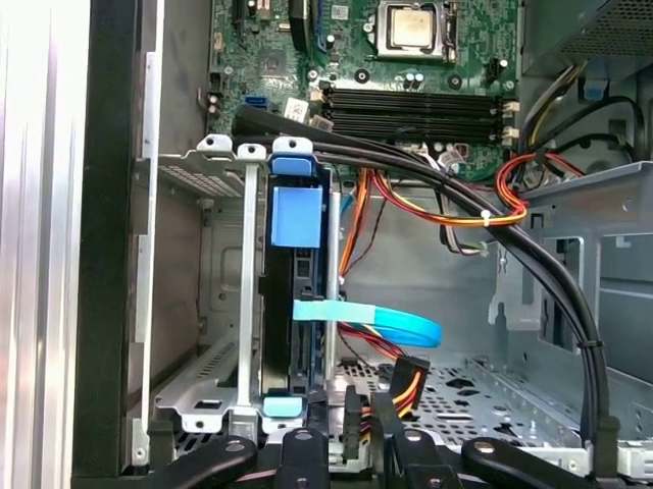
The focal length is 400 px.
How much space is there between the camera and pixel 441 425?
0.703 feet

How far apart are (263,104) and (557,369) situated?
27.9cm

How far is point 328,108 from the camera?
1.025 feet

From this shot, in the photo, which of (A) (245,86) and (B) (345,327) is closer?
(B) (345,327)

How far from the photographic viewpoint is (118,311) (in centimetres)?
15.8

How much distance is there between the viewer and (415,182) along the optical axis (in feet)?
1.086

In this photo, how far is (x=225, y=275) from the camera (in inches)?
12.92

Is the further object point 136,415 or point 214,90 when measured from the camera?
point 214,90

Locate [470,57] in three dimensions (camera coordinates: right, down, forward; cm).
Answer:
(11.6, -15.4, 32.2)

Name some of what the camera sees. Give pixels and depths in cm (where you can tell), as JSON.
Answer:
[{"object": "disk", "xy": [278, 341], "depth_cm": 18.2}, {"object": "blue cable", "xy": [388, 321]}, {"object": "metal drive cage", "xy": [220, 386], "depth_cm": 21.0}]

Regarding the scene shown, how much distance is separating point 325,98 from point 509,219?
161 mm

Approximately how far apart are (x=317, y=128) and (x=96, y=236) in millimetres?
144

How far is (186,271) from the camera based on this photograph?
0.285 metres

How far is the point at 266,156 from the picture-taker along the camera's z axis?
0.180 m

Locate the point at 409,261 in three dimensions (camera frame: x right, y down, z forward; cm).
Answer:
(6.9, 1.0, 33.7)

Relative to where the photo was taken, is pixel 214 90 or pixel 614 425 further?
pixel 214 90

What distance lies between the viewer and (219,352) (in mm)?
275

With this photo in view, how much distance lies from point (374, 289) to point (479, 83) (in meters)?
0.187
